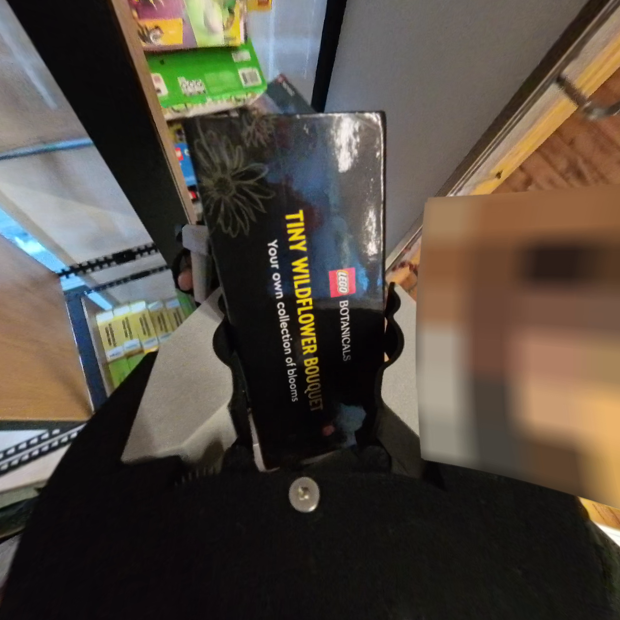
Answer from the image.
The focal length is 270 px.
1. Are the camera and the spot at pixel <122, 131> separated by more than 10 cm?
yep
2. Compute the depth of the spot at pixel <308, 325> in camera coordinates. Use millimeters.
roughly 100 mm
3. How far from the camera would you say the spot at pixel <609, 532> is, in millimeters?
roughly 1698 mm
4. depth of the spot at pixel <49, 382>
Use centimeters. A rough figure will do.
roughly 77 cm
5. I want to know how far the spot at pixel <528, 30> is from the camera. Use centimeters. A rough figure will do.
roughly 41 cm
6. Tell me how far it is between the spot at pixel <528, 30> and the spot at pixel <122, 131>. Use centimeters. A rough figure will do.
roughly 60 cm
